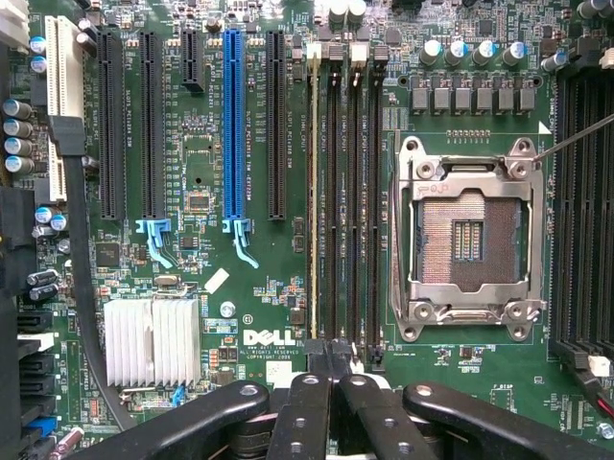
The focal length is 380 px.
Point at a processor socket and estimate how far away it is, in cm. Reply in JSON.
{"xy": [465, 259], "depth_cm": 19.1}
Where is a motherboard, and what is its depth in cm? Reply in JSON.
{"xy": [310, 170], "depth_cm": 18.9}
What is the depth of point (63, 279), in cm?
19.6
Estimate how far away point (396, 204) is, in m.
0.19
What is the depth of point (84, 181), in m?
0.19
